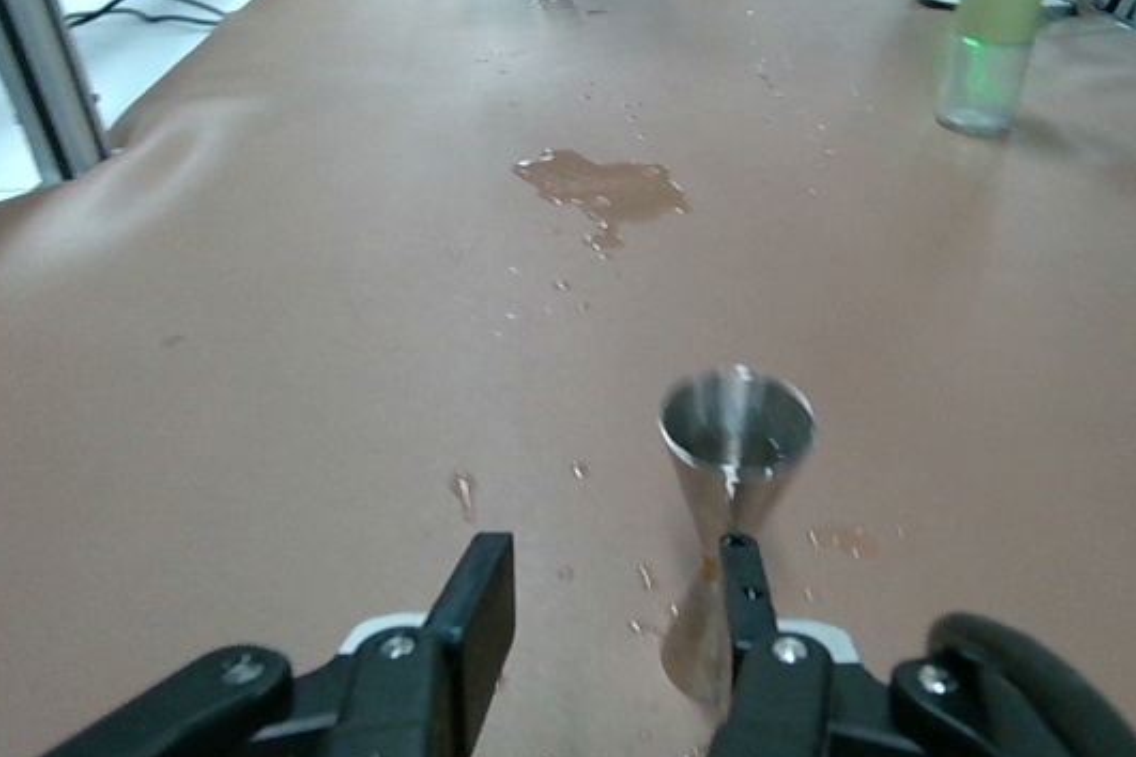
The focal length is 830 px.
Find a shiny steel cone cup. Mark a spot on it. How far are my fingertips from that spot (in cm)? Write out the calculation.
Where the fingertips would meet: at (613, 606), depth ≈ 16.4 cm
Shiny steel cone cup: at (737, 424), depth ≈ 27.0 cm
Forward = object depth − fingertip depth = 27.0 − 16.4 = 10.6 cm
Right of the fingertips ≈ 3.4 cm
Down from the fingertips ≈ -2.0 cm
Straight-line distance = √(forward² + right² + down²) = √(10.6² + 3.4² + (-2.0)²) = 11.3 cm
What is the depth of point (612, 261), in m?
0.560
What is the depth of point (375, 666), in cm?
11.2
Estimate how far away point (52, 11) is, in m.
0.583
